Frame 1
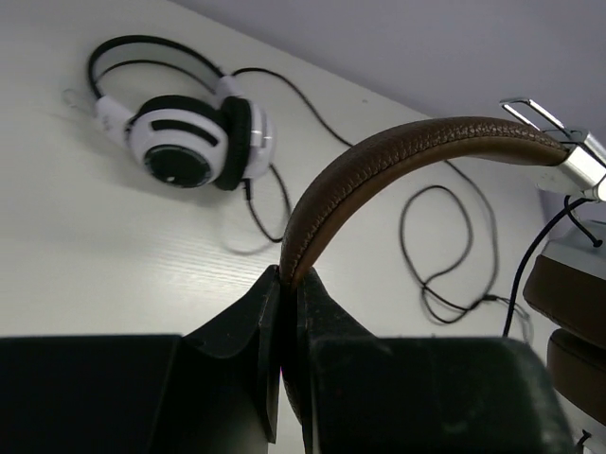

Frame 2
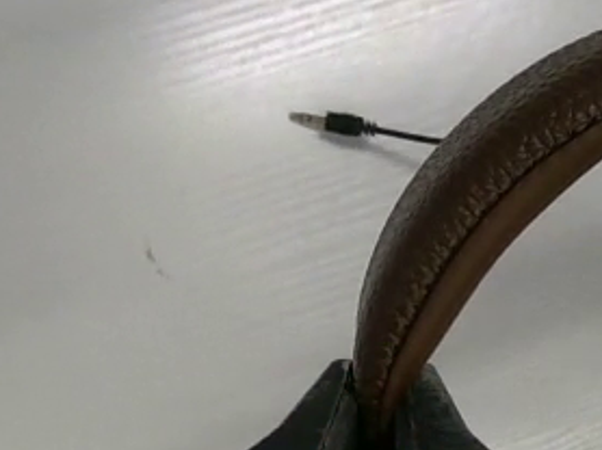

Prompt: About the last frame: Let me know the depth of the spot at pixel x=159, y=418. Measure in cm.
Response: 32.7 centimetres

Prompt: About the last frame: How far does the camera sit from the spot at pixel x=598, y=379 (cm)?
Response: 34.6 centimetres

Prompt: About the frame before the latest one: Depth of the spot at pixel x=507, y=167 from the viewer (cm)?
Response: 77.5 centimetres

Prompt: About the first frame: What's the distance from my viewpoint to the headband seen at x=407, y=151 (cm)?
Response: 11.3 centimetres

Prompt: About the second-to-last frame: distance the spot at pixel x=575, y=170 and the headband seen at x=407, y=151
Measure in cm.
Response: 6.6 centimetres

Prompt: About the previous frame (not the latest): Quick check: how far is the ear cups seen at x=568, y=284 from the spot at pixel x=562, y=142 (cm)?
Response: 6.6 centimetres

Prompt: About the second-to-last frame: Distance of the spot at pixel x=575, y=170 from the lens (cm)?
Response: 12.9 centimetres

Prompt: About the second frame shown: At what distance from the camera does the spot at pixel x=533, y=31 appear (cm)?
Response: 35.4 centimetres

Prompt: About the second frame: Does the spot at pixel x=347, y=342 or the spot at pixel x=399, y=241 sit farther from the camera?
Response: the spot at pixel x=347, y=342

